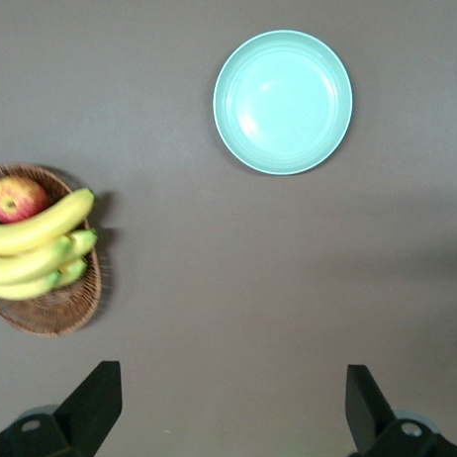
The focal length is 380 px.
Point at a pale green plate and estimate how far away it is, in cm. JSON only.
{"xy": [281, 103], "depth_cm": 56.4}
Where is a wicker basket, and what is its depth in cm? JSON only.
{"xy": [47, 322], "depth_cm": 63.2}
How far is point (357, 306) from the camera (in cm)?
62.4
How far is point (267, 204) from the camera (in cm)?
59.8
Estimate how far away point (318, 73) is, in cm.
55.3
